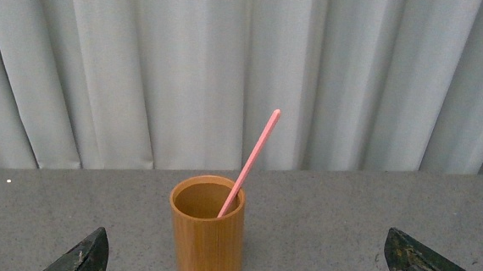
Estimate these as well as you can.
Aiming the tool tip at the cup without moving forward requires 14 mm to the left and 177 mm down.
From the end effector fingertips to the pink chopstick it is 272 mm.
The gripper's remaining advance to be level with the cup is 185 mm.
